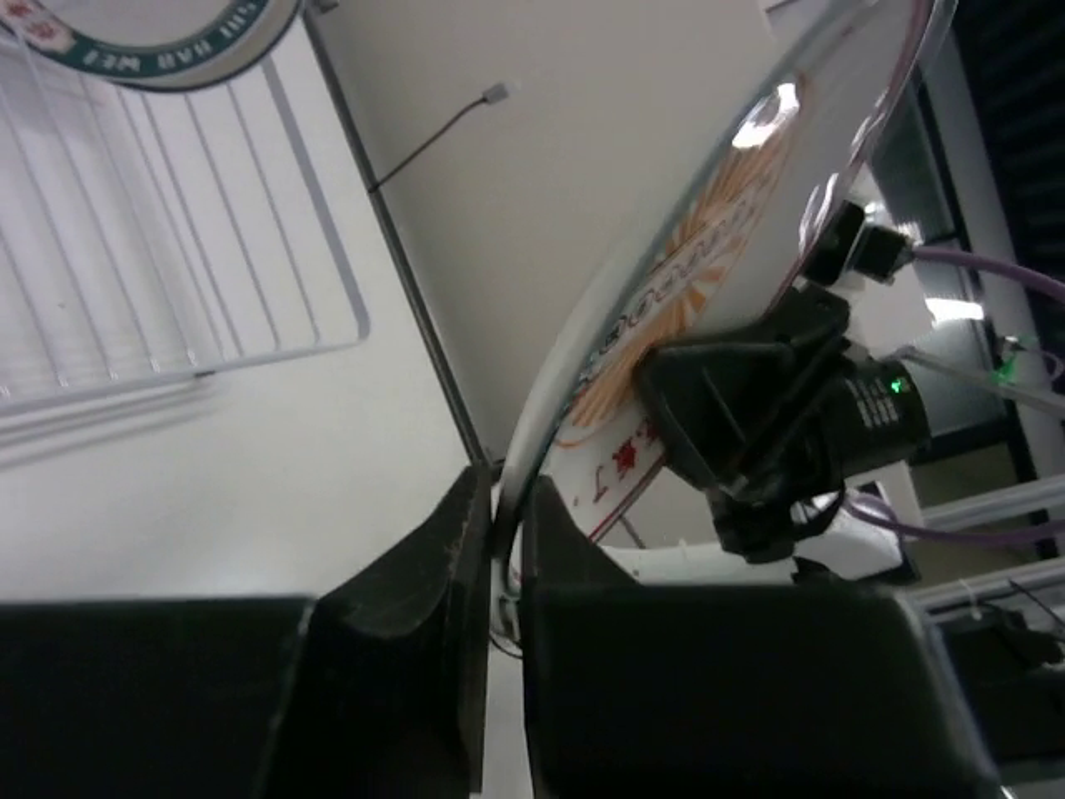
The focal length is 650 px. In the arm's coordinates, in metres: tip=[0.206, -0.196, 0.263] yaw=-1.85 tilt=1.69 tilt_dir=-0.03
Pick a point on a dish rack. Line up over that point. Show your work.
Dish rack: at (172, 250)
Spot straight below the gripper: left of the image
Offset right in the image ≈ -0.047 m, ignoring height (the point only appears right of the landing spot because of the viewpoint)
Offset up in the image ≈ 0.321 m
Image right, in the arm's axes = (cos(yaw), sin(yaw)) = (cos(-1.85), sin(-1.85)) = (-0.276, -0.961)
Image up, in the arm's axes = (-sin(yaw), cos(yaw)) = (0.961, -0.276)
Move = offset right × image right + offset up × image up = -0.047 × (-0.276, -0.961) + 0.321 × (0.961, -0.276) = (0.321, -0.043) m
New position = tip + move = (0.206, -0.196) + (0.321, -0.043) = (0.527, -0.239) m
Length of the move = √(0.321² + (-0.043)²) = 0.324 m
Already lined up (within 0.02 m)? 0.324 ≥ 0.02, so no
